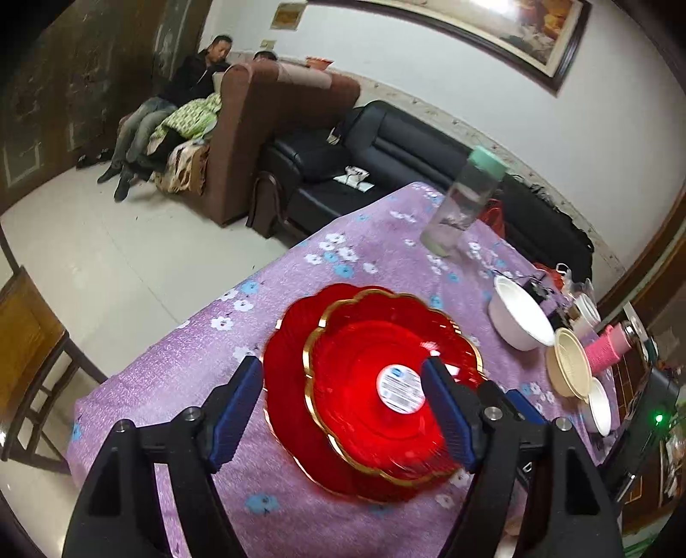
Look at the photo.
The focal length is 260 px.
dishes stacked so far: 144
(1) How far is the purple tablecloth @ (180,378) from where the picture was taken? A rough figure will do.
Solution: 18 centimetres
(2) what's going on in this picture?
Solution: a gripper is reaching over a flowery purple tablecloth with two red, gold-rimmed dishes on it, in a room with sofas and a person sitting in the background.
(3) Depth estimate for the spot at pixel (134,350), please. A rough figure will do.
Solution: 80 centimetres
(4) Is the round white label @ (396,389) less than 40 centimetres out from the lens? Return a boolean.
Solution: True
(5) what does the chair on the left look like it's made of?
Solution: it looks like it's made of wood.
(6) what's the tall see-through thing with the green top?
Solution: a clear bottle
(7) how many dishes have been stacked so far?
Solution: 144 dishes have been stacked so far.
